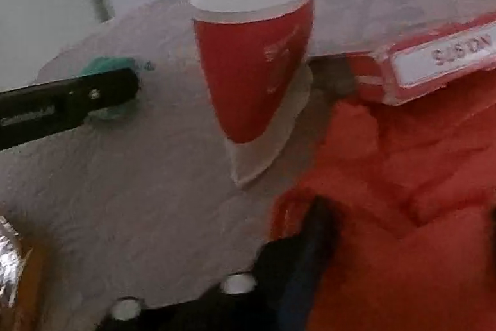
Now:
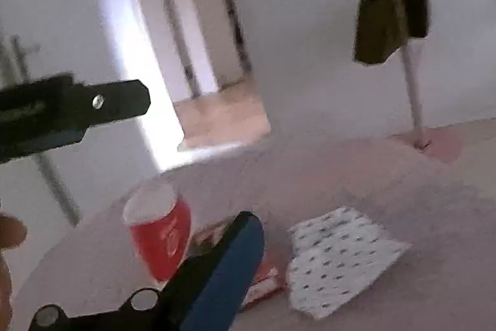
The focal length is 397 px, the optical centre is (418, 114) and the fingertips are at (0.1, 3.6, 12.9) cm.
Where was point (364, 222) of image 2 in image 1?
out of view
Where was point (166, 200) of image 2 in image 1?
out of view
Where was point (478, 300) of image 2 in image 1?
out of view
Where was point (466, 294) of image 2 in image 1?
out of view
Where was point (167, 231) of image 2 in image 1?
[279, 47]
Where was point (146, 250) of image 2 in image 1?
[223, 68]
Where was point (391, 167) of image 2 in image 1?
out of view
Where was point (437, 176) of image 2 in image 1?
out of view
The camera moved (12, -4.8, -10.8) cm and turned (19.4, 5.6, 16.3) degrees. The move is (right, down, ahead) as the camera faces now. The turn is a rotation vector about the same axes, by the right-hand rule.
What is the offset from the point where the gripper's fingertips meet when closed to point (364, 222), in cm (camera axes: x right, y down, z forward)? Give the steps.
Same point in image 1: out of view, so can't triangulate
Depth by eye ≈ 28.9 cm
Right of the camera ≈ -4.0 cm
Down from the camera ≈ 8.1 cm
Offset = (right, down, depth) − fingertips = (-4.0, 8.1, 28.9) − (0.1, 3.6, 12.9) = (-4.1, 4.5, 16.0) cm
Between the fingers? no
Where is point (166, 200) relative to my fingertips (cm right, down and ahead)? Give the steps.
Same point in image 1: out of view, so can't triangulate
Depth by eye ≈ 24.4 cm
Right of the camera ≈ -18.5 cm
Down from the camera ≈ 6.3 cm
Offset = (right, down, depth) − fingertips = (-18.5, 6.3, 24.4) − (0.1, 3.6, 12.9) = (-18.6, 2.7, 11.5) cm
Between the fingers? no
